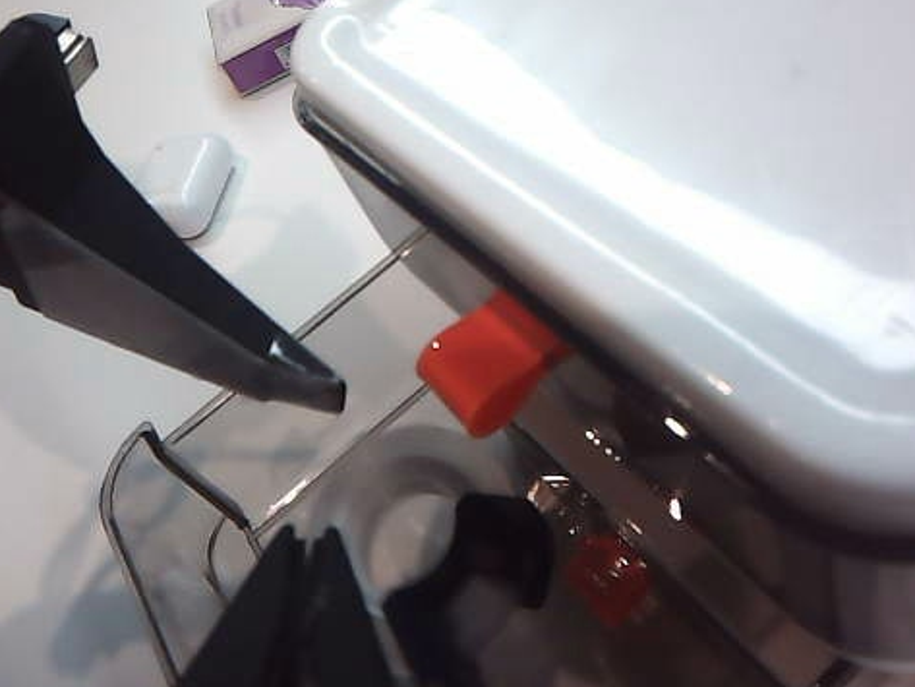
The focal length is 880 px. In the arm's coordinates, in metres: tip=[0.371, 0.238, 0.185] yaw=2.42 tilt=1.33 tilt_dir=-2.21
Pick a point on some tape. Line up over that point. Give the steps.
Tape: pixel (422, 535)
Going straight down, the gripper lands at: (311, 564)
Offset right in the image ≈ -0.030 m (as if seen from straight overhead; perspective puts the point's pixel right of the landing spot)
Offset up in the image ≈ 0.068 m
Image right, in the arm's axes = (cos(yaw), sin(yaw)) = (cos(2.42), sin(2.42)) = (-0.751, 0.661)
Image up, in the arm's axes = (-sin(yaw), cos(yaw)) = (-0.661, -0.751)
Move = offset right · image right + offset up · image up = -0.030 · (-0.751, 0.661) + 0.068 · (-0.661, -0.751) = (-0.022, -0.071) m
Goal = tip + move = (0.371, 0.238) + (-0.022, -0.071) = (0.349, 0.167) m
Length of the move = √((-0.022)² + (-0.071)²) = 0.074 m
Lined up before moving (within 0.02 m)? 0.074 ≥ 0.02, so no
